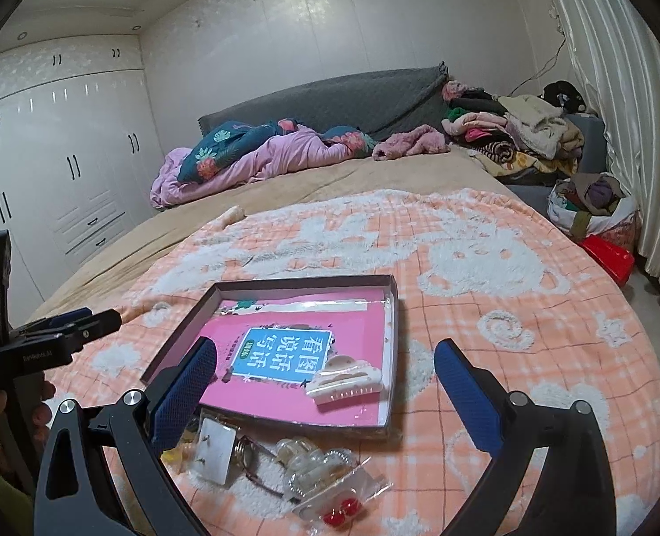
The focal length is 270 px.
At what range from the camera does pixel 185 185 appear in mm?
1472

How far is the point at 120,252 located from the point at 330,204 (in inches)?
38.79

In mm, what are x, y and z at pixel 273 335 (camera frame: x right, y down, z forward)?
(-76, 92, 352)

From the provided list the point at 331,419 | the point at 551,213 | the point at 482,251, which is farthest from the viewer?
the point at 551,213

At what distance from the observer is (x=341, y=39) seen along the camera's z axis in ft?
5.295

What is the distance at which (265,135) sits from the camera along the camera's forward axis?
5.059 feet

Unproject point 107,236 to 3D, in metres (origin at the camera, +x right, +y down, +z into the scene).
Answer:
(-2.015, -0.287, 1.823)

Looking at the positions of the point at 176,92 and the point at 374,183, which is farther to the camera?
the point at 176,92

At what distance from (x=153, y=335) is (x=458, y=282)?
0.526 metres

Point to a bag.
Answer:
[340, 513]

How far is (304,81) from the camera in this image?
6.138ft

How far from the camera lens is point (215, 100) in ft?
6.757

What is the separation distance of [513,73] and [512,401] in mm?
2480

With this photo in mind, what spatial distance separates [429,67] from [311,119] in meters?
1.070

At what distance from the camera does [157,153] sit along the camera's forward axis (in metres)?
2.367

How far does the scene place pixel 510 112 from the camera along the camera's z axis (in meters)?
1.217

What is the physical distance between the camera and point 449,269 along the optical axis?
0.414 meters

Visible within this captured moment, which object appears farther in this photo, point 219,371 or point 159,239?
point 159,239
